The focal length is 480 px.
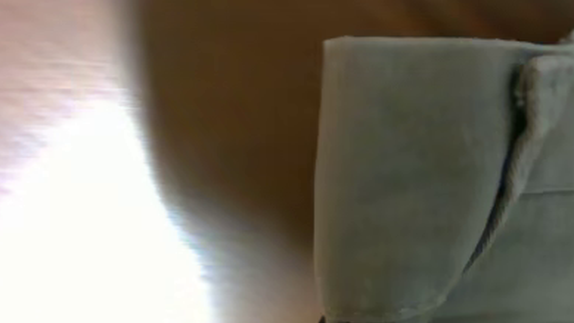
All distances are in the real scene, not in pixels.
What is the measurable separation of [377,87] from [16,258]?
0.09 m

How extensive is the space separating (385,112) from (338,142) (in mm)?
12

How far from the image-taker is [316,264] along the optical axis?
116 millimetres

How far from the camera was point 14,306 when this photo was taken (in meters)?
0.11

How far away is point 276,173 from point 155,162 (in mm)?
25

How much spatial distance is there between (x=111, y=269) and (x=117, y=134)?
32 millimetres

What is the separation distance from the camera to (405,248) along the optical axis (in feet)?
0.36

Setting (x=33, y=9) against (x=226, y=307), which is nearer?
(x=33, y=9)

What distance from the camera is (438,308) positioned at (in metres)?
0.12

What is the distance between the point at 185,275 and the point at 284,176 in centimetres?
3.3

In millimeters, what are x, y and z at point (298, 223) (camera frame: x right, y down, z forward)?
(3, 15, 114)

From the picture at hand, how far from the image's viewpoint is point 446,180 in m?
0.11

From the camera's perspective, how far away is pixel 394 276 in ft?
0.36

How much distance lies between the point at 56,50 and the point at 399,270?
0.276ft

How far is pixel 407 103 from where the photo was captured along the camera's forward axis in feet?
0.33

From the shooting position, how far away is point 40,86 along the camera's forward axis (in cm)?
9.9

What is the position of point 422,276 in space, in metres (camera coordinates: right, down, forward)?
(0.033, 0.028, 0.113)

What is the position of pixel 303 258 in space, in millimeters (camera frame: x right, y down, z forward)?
(4, 24, 117)

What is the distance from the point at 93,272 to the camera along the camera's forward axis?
11.3 cm

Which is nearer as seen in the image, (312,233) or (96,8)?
(96,8)
